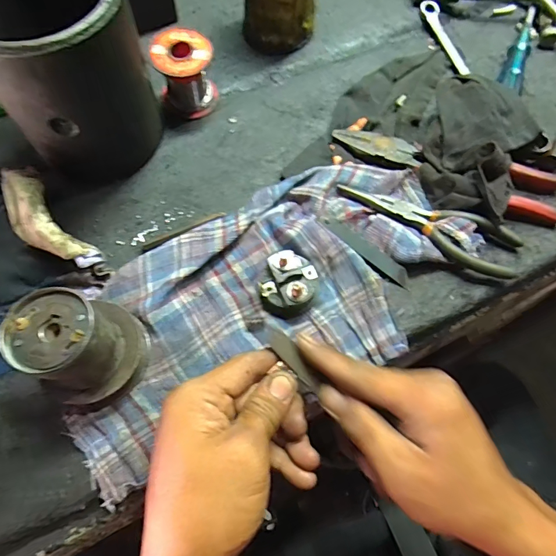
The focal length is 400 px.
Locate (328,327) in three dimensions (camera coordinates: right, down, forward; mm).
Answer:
(38, 37, 300)

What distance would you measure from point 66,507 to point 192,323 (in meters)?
0.143

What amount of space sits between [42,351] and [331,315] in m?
0.193

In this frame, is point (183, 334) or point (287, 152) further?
point (287, 152)

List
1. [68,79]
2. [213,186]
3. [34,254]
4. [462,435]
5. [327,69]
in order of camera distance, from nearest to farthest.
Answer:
[462,435] → [68,79] → [34,254] → [213,186] → [327,69]

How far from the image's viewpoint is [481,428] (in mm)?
239

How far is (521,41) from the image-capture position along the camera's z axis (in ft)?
1.364

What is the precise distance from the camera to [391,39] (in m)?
0.445

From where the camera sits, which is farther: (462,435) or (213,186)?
(213,186)

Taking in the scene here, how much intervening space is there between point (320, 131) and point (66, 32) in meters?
0.221

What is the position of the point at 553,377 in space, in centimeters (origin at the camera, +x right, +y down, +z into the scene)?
(75.2, 27.2, 110.2)

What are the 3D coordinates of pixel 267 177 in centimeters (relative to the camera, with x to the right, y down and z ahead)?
(-0.9, -9.1, 36.5)

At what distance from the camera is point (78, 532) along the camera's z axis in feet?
0.900

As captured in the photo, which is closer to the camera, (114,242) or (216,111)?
(114,242)

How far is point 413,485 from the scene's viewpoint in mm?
218

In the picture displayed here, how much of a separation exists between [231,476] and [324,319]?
0.445ft

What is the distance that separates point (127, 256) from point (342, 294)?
18.1 cm

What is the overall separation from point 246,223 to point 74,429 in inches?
7.66

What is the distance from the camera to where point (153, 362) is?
0.300 m

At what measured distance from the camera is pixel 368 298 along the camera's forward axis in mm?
317

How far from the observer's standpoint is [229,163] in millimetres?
368

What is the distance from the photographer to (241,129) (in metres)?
0.380

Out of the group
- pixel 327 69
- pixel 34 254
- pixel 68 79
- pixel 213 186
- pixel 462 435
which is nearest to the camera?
pixel 462 435
